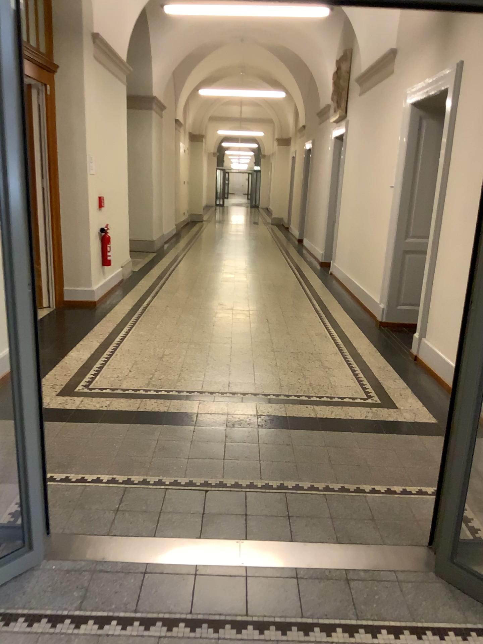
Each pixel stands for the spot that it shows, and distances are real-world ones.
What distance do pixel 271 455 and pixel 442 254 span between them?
253 centimetres

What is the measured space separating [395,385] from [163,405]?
1818mm

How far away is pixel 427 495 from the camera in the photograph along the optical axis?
2730 mm

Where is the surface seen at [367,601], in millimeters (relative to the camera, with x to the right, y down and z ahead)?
(476, 1076, 2010)

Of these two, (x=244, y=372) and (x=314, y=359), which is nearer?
(x=244, y=372)

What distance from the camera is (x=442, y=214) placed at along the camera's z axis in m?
4.56

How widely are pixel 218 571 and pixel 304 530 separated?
0.47 meters

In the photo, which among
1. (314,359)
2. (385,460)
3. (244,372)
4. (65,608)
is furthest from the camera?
(314,359)

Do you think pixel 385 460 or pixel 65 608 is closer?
pixel 65 608

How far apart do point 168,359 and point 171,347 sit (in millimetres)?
337

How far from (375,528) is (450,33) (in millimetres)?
4116

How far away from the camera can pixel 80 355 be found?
468 cm

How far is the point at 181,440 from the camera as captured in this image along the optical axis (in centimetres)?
322

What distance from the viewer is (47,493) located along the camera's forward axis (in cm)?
259

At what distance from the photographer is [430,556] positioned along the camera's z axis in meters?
2.22

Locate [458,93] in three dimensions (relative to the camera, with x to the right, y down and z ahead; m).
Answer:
(1.73, -1.77, 4.27)

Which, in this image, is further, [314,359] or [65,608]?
[314,359]

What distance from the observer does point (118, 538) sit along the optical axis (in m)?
2.28

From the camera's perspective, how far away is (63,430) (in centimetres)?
332

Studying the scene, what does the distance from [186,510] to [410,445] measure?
148cm

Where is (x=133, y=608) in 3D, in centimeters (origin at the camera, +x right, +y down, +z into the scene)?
(-39, 106, 192)

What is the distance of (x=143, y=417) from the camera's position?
351 cm

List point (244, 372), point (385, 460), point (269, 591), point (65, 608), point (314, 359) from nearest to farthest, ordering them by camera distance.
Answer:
point (65, 608), point (269, 591), point (385, 460), point (244, 372), point (314, 359)
